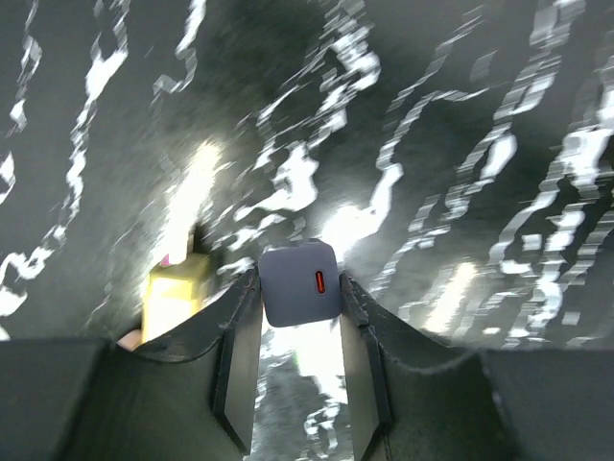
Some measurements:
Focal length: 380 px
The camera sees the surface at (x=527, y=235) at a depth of 0.25 m.
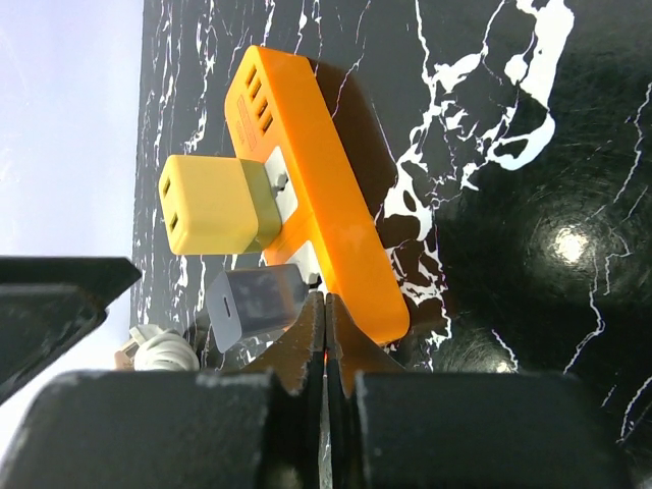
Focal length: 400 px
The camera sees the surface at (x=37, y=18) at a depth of 0.47 m.
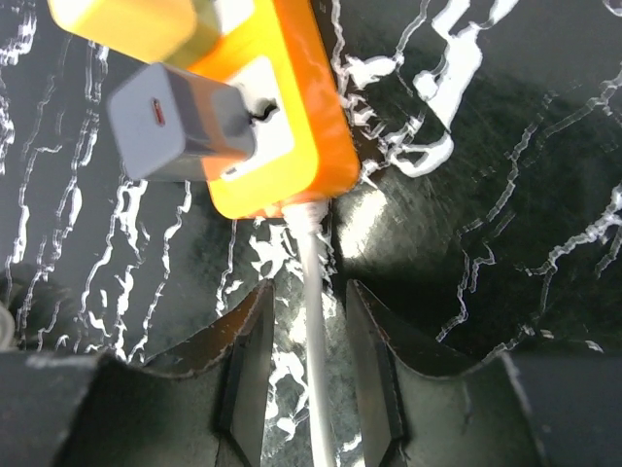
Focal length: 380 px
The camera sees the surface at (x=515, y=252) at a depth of 0.12 m.
